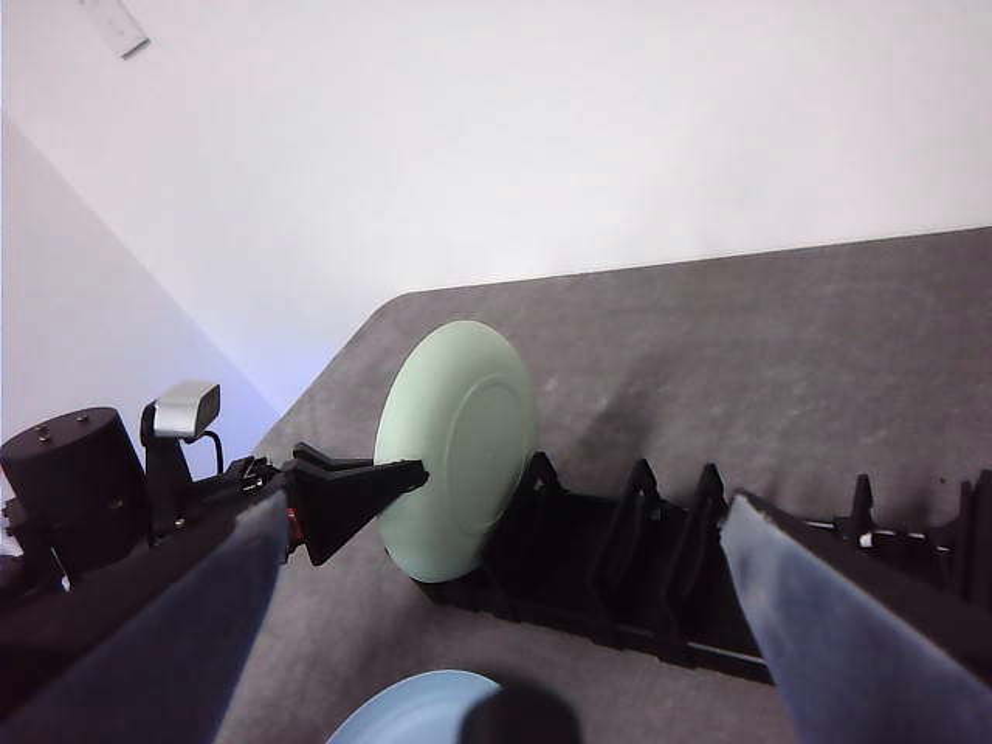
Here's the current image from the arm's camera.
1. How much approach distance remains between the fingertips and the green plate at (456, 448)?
Estimated 304 millimetres.
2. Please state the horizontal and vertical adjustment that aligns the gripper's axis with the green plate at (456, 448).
Move the gripper 34 millimetres left and 147 millimetres down.
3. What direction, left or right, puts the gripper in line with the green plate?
Pretty sure it's left.
